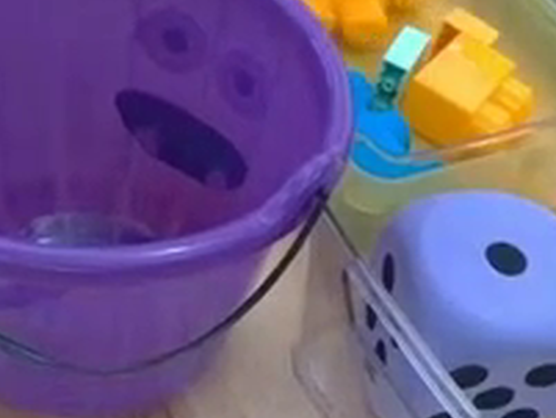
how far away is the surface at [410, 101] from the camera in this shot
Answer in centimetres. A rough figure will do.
about 49 centimetres
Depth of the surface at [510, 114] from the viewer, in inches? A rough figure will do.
about 20 inches
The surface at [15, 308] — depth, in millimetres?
about 267 millimetres
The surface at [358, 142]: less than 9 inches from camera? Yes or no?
no
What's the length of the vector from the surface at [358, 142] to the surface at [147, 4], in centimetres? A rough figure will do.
about 11 centimetres
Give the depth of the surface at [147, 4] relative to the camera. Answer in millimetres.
about 367 millimetres
